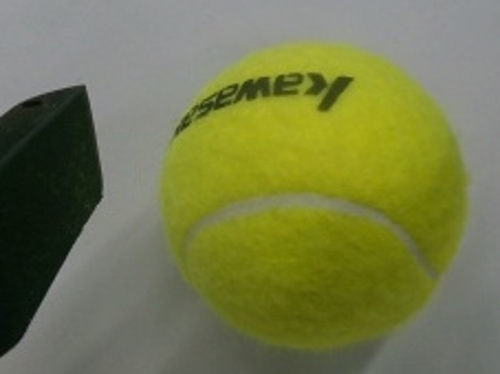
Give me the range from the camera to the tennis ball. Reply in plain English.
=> From the lens, the tennis ball is about 78 mm away.
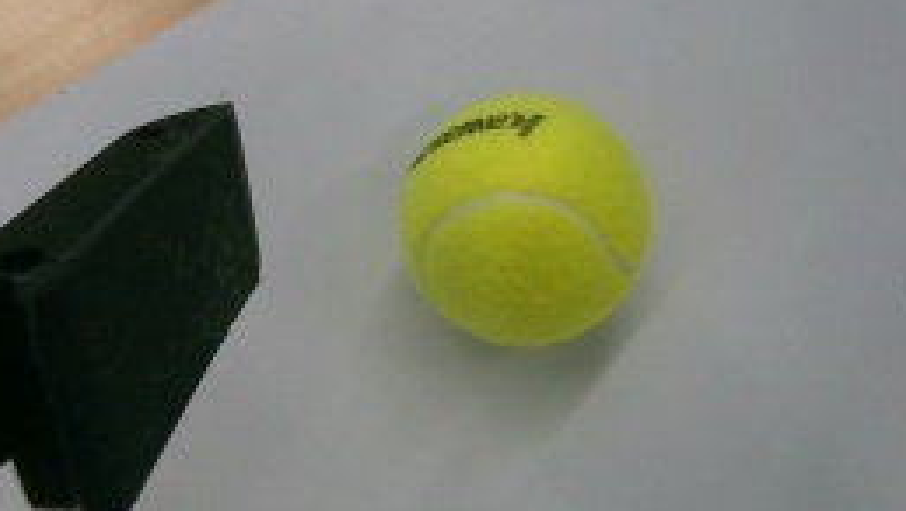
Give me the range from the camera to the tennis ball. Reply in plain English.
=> From the lens, the tennis ball is about 174 mm away.
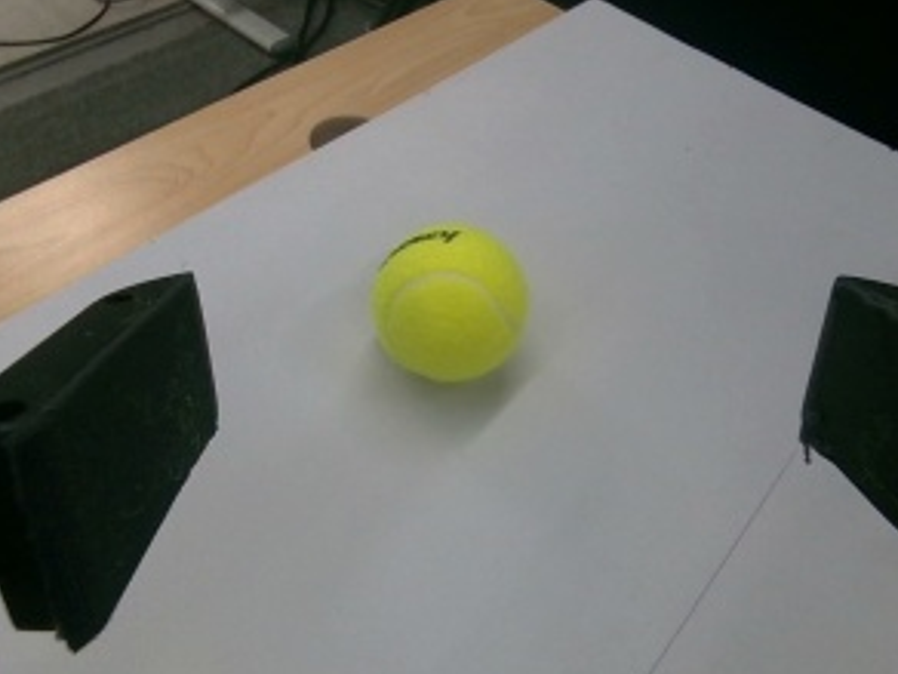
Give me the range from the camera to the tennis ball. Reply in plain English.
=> From the lens, the tennis ball is about 256 mm away.
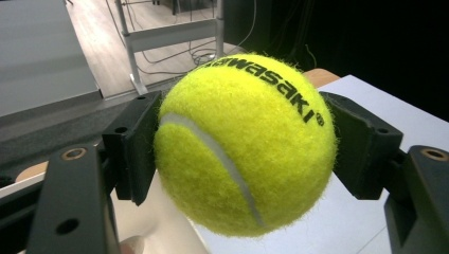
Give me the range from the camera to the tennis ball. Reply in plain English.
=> From the lens, the tennis ball is about 56 mm away.
